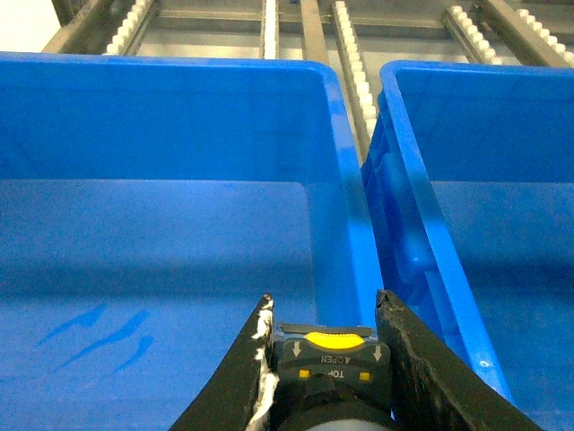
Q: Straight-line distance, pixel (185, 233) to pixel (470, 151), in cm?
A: Approx. 34.9cm.
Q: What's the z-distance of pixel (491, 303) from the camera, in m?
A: Approx. 0.388m.
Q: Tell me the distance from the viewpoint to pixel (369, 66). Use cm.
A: Approx. 95.8cm.
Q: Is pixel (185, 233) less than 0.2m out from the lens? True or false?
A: False.
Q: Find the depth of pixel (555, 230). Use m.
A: Approx. 0.449m.
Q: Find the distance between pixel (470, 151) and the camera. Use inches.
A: Approx. 17.1in.
